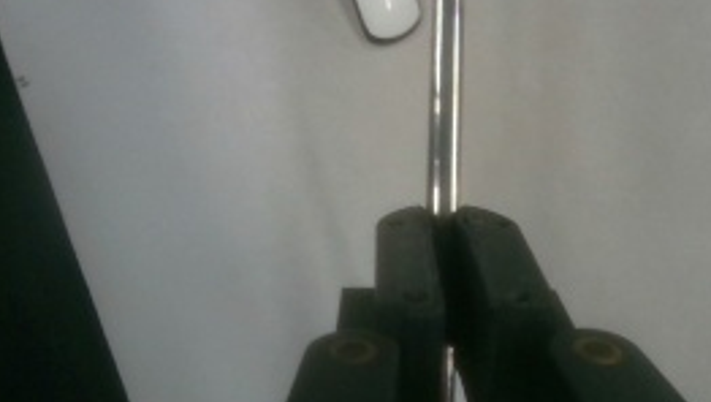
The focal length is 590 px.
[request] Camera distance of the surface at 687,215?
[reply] approximately 17 cm
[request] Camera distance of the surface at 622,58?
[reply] approximately 17 cm
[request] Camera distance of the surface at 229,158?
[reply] approximately 17 cm
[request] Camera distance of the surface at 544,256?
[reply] approximately 17 cm
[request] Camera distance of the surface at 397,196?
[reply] approximately 17 cm
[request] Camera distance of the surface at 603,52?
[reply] approximately 17 cm
